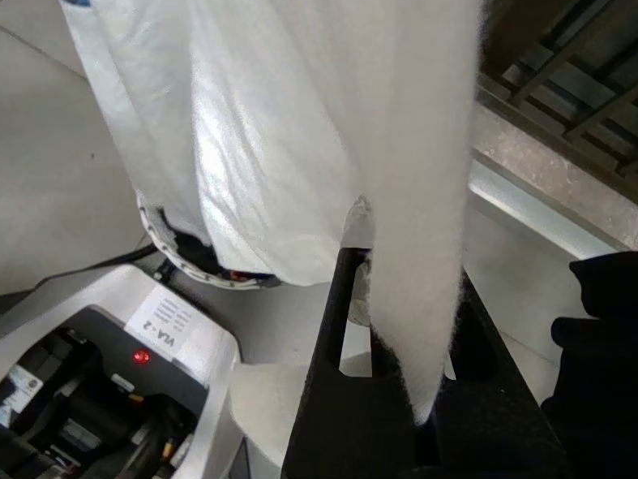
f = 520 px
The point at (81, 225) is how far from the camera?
1184 mm.
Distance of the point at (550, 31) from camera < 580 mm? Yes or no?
No.
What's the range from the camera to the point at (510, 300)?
1140 mm.
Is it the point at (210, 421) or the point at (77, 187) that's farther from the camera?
The point at (77, 187).
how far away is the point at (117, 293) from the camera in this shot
928 mm.
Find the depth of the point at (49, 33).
1235 mm.
